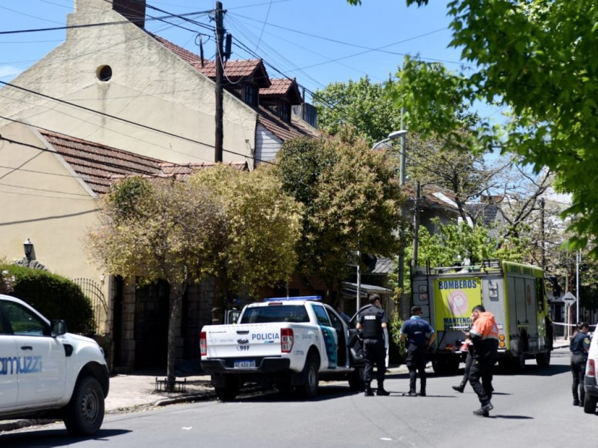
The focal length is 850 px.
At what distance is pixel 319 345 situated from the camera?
1663cm

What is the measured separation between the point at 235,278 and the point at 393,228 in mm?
6839

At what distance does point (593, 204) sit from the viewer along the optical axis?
289 inches

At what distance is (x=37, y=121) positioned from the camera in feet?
103

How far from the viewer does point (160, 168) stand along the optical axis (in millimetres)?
26618

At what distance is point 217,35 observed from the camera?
2297 cm

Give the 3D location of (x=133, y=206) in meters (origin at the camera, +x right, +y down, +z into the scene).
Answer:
(-3.38, -0.35, 17.38)

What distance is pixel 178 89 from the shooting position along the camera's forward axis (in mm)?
30510

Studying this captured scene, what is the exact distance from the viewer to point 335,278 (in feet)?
81.2

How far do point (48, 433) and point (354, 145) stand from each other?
15228mm

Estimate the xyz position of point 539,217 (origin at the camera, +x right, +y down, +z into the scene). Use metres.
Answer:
(12.23, -0.31, 43.62)

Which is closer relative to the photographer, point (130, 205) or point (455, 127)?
point (455, 127)

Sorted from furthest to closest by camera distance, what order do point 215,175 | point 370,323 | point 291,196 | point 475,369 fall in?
1. point 291,196
2. point 215,175
3. point 370,323
4. point 475,369

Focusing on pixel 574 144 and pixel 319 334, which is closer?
pixel 574 144

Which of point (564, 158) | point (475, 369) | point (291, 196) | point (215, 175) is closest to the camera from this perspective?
point (564, 158)

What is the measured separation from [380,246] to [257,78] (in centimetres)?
1128

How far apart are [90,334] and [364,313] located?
702 cm

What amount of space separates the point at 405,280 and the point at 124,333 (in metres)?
18.3

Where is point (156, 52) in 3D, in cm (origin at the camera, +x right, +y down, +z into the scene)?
(-513, -620, 3078)

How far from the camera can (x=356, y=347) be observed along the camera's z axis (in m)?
18.3

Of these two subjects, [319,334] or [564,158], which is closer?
[564,158]

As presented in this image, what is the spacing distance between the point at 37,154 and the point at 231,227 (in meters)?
6.31

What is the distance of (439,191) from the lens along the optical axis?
43.0 m
